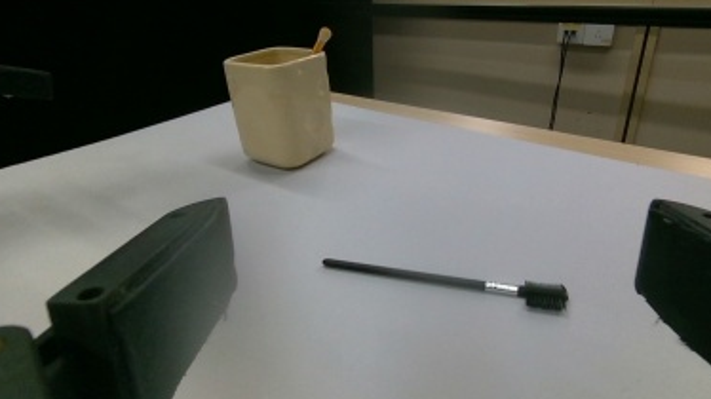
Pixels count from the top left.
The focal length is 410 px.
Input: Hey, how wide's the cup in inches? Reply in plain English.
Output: 3.8in or so.
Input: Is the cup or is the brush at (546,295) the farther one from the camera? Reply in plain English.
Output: I think the cup.
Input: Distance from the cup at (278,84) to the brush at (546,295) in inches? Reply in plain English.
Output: That's roughly 11.5in.
